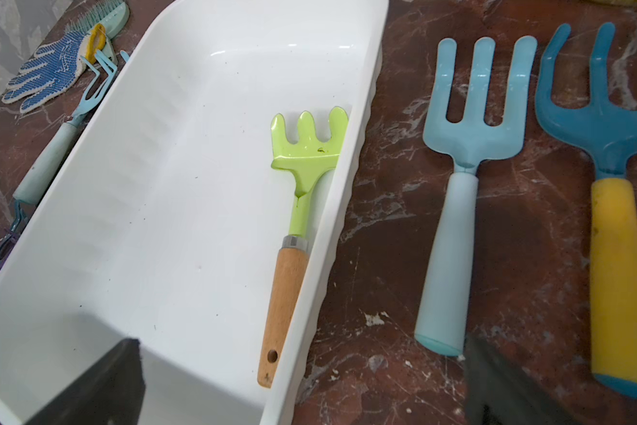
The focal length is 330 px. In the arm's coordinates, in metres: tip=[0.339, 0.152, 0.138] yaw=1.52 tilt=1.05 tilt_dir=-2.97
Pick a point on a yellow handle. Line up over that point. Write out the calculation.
Yellow handle: pixel (629, 366)
Where the gripper would land: (375, 367)
Error right in the image ≈ 0.118 m
Error up in the image ≈ -0.001 m
Image right, in the arm's axes = (cos(yaw), sin(yaw)) = (cos(1.52), sin(1.52)) = (0.051, 0.999)
Image up, in the arm's axes = (-sin(yaw), cos(yaw)) = (-0.999, 0.051)
Move = error right × image right + error up × image up = 0.118 × (0.051, 0.999) + (-0.001) × (-0.999, 0.051) = (0.007, 0.118) m
Goal = tip + move = (0.339, 0.152) + (0.007, 0.118) = (0.346, 0.270) m
Distance to move = √(0.007² + 0.118²) = 0.118 m
Lined up to begin with (within 0.02 m)? 0.118 ≥ 0.02, so no
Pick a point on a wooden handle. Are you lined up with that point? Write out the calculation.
Wooden handle: pixel (292, 257)
Where the gripper would land: (375, 367)
Error right in the image ≈ -0.047 m
Error up in the image ≈ 0.060 m
Image right, in the arm's axes = (cos(yaw), sin(yaw)) = (cos(1.52), sin(1.52)) = (0.051, 0.999)
Image up, in the arm's axes = (-sin(yaw), cos(yaw)) = (-0.999, 0.051)
Move = error right × image right + error up × image up = -0.047 × (0.051, 0.999) + 0.060 × (-0.999, 0.051) = (-0.062, -0.044) m
Goal = tip + move = (0.339, 0.152) + (-0.062, -0.044) = (0.277, 0.108) m
Distance to move = √((-0.062)² + (-0.044)²) = 0.076 m
Lined up (within 0.02 m)? 0.076 ≥ 0.02, so no
